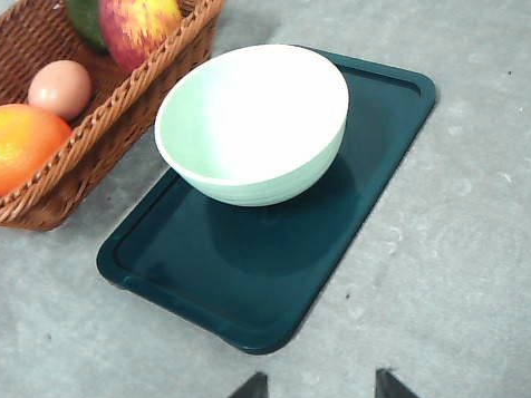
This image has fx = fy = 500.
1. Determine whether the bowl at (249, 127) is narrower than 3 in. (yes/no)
no
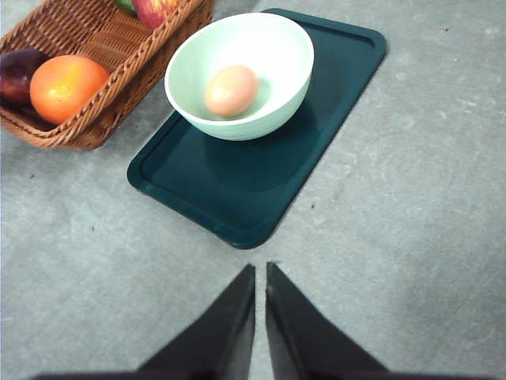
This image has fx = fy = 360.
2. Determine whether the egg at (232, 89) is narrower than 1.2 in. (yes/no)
no
